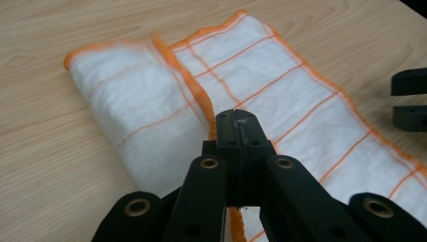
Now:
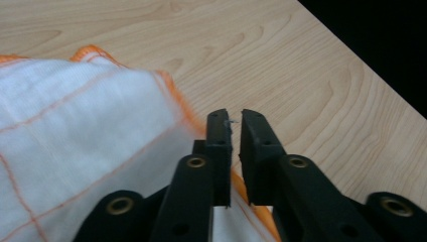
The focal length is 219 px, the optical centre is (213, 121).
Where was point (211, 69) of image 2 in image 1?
[314, 29]
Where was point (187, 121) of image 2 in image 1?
[305, 58]
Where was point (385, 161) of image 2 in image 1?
out of view
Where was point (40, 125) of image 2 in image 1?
[223, 52]
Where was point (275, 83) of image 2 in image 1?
[362, 40]
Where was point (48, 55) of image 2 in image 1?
[216, 16]
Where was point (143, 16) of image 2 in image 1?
out of view
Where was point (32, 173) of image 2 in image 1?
[227, 74]
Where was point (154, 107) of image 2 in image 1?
[282, 48]
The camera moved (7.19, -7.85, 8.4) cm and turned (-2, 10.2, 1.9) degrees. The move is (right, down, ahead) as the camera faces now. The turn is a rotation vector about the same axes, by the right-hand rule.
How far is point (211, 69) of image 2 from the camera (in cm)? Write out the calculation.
Match in image 1: (314, 29)
Lens distortion: small
With the camera's turn undone = (314, 29) rotated by (2, -10.2, -1.9) degrees = (268, 23)
Shift in x = 268 - 211 = 57 px
Pixels from centre = 268 - 213 = 55 px
Depth = (focal length · move right - pixels from centre · move ahead) / shift = (219 · 7.19 - 55 · 8.4) / 57 = (1574.61 - 462) / 57 = 1112.61 / 57 = 19.5 cm
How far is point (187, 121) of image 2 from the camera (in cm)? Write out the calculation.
Match in image 1: (305, 58)
Lens distortion: small
With the camera's turn undone = (305, 58) rotated by (2, -10.2, -1.9) degrees = (260, 51)
Shift in x = 260 - 187 = 73 px
Pixels from centre = 260 - 213 = 47 px
Depth = (focal length · move right - pixels from centre · move ahead) / shift = (219 · 7.19 - 47 · 8.4) / 73 = (1574.61 - 394.8) / 73 = 1179.81 / 73 = 16.2 cm
